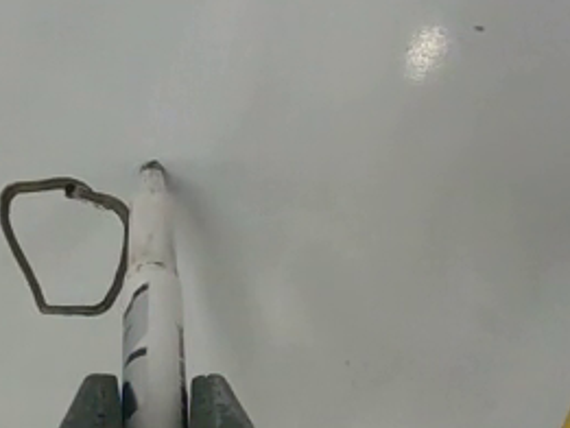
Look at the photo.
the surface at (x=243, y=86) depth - 17.4 cm.
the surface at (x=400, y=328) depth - 21.7 cm.
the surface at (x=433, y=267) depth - 20.7 cm.
